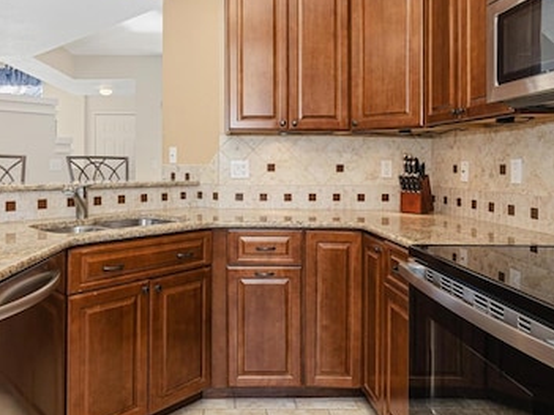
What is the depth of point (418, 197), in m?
2.627
